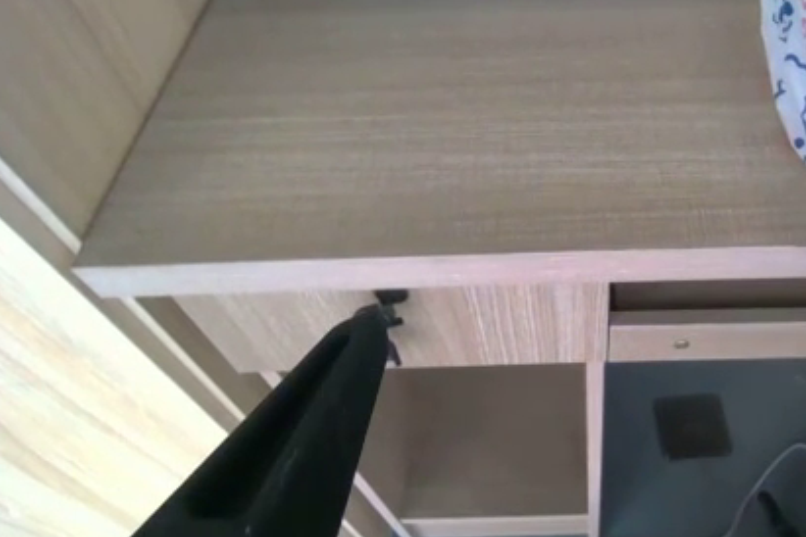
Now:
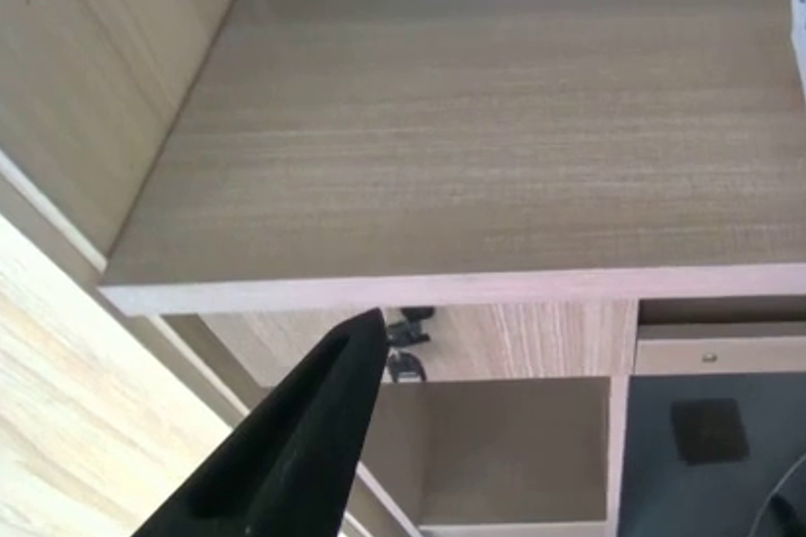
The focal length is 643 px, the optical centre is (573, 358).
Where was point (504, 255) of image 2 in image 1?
[475, 238]
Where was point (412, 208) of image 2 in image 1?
[385, 193]
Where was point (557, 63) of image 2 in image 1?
[532, 54]
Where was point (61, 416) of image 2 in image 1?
[37, 402]
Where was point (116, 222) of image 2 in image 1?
[91, 205]
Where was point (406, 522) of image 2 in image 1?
[390, 516]
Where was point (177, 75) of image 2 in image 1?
[154, 62]
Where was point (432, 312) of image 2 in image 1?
[405, 295]
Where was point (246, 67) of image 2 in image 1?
[224, 56]
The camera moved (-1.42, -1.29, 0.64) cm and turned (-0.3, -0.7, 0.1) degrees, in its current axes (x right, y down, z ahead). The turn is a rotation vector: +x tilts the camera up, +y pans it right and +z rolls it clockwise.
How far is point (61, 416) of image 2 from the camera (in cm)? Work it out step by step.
Same point in image 1: (37, 402)
Lens distortion: small
Without the rotation = (37, 402) rotated by (0.3, 0.7, -0.1) degrees = (50, 399)
Parallax in y = 399 - 416 = -17 px
Pixels from centre = 399 - 358 = 41 px
Depth = (focal length · move down - pixels from centre · move ahead) / parallax = (643 · (-1.29) - 41 · 0.64) / (-17) = (-829.47 - 26.24) / (-17) = -855.71 / (-17) = 50.3 cm
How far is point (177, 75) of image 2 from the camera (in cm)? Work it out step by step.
Same point in image 1: (154, 62)
Lens distortion: small
Without the rotation = (154, 62) rotated by (0.3, 0.7, -0.1) degrees = (164, 61)
Parallax in y = 61 - 75 = -14 px
Pixels from centre = 61 - 358 = -297 px
Depth = (focal length · move down - pixels from centre · move ahead) / parallax = (643 · (-1.29) - (-297) · 0.64) / (-14) = (-829.47 - (-190.08)) / (-14) = -639.39 / (-14) = 45.7 cm
